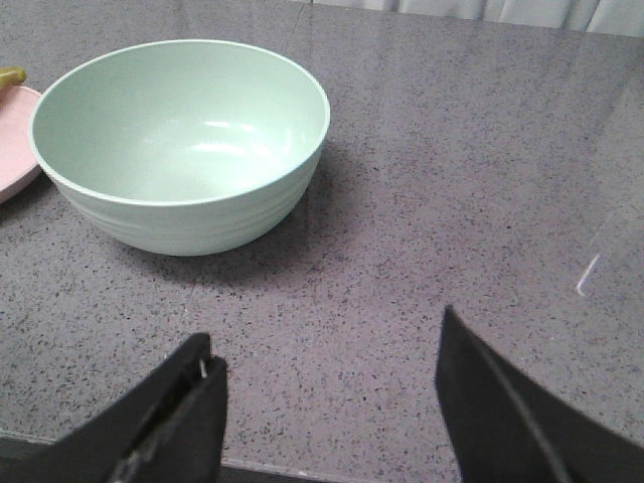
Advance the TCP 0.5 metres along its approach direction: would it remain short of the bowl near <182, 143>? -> no
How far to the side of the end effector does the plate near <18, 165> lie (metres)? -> left by 0.261 metres
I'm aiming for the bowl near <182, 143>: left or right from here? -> left
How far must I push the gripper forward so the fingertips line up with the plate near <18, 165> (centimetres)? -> 31.8 centimetres
